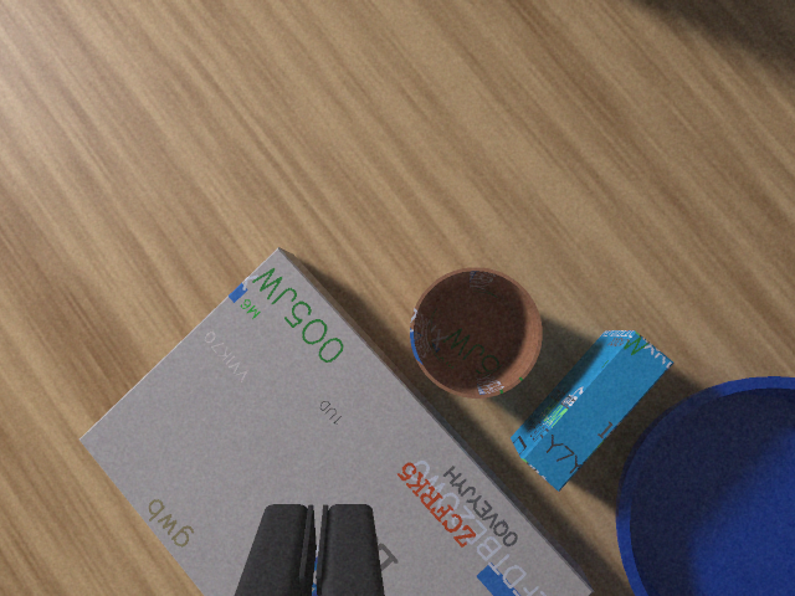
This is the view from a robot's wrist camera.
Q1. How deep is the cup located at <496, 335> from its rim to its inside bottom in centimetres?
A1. 4

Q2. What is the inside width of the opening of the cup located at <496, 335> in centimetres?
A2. 5

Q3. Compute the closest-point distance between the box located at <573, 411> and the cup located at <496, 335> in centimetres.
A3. 2

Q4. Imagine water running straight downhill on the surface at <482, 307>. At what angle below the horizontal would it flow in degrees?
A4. 0

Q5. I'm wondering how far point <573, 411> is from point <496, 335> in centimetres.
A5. 6

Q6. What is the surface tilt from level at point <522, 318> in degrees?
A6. 81

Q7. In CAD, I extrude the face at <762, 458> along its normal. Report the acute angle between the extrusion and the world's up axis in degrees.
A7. 0

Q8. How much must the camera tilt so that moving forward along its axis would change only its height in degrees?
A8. 7

